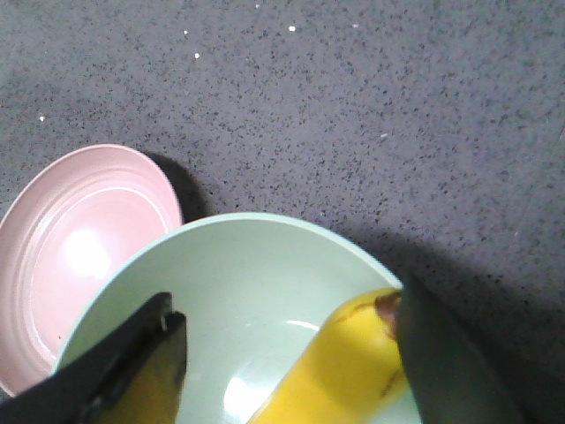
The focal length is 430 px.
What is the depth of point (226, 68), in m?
0.365
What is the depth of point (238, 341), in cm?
26.1
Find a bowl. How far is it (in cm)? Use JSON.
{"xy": [237, 265], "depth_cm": 23.1}
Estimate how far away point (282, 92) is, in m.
0.336
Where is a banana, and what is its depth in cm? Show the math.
Pixel: (354, 363)
Opposite edges: (308, 345), (386, 407)
Apparent span = sqrt((386 - 308)^2 + (407 - 345)^2) = 100 px
Physical span ≈ 3.6 cm
Depth = focal length * physical span / apparent span = 430 * 3.6 / 100 = 15.5 cm
